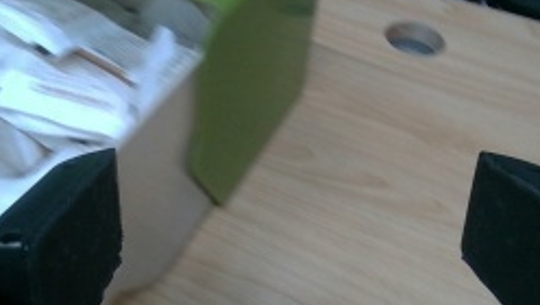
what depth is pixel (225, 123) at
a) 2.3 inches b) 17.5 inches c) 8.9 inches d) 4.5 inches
c
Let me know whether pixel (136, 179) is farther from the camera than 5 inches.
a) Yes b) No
a
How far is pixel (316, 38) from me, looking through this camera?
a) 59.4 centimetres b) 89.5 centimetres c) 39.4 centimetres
c
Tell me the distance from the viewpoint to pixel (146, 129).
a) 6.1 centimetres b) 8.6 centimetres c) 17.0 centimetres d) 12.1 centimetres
c
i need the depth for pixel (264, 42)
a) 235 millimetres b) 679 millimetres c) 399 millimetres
a
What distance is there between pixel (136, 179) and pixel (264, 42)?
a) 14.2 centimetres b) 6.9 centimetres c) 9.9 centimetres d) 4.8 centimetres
c
